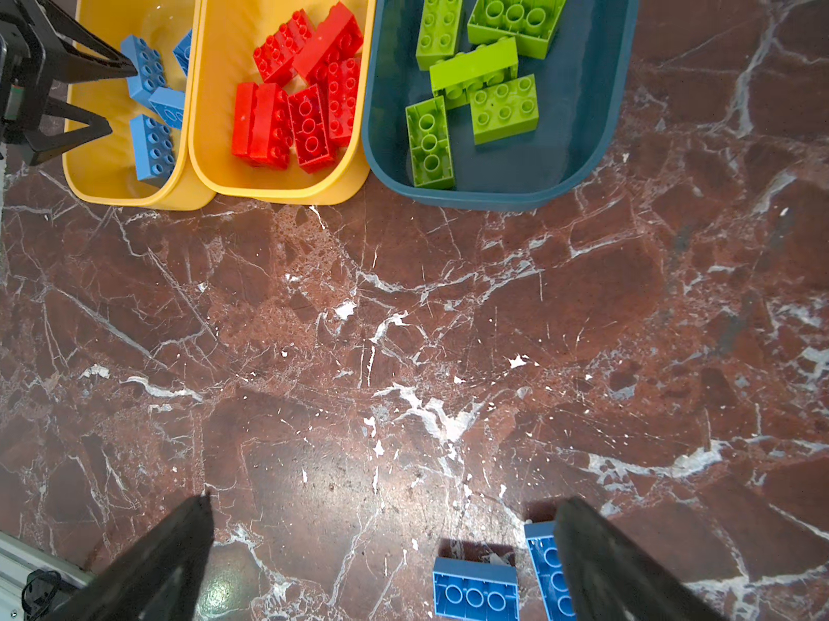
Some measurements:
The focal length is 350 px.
Suppose the red lego at pixel (334,44) got nudged directly toward the blue lego at pixel (476,589). Would it move to the right or left in the image?
Right.
If the picture were rotated 90 degrees to the left, would the blue lego at pixel (476,589) sit below or above the red lego at pixel (334,44)?
Above.
After rotating the image 180 degrees, would the blue lego at pixel (476,589) be shown higher than the red lego at pixel (334,44)?
Yes.
